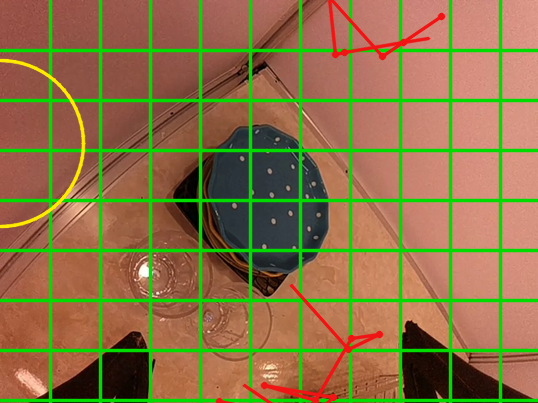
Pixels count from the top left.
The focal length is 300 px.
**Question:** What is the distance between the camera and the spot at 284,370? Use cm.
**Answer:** about 39.7 cm

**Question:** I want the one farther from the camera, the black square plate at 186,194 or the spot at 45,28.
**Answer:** the black square plate at 186,194

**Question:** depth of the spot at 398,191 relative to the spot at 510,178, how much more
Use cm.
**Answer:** about 17.1 cm

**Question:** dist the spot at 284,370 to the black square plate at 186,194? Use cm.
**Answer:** about 29.2 cm

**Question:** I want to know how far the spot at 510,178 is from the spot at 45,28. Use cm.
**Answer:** about 64.5 cm

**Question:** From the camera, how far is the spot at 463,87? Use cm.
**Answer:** about 37.9 cm

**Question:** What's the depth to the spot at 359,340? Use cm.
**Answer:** about 49.5 cm

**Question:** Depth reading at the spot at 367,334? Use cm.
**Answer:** about 51.2 cm

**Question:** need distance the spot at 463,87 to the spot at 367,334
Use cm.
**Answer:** about 47.4 cm

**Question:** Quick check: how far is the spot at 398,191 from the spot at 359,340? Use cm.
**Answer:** about 31.4 cm

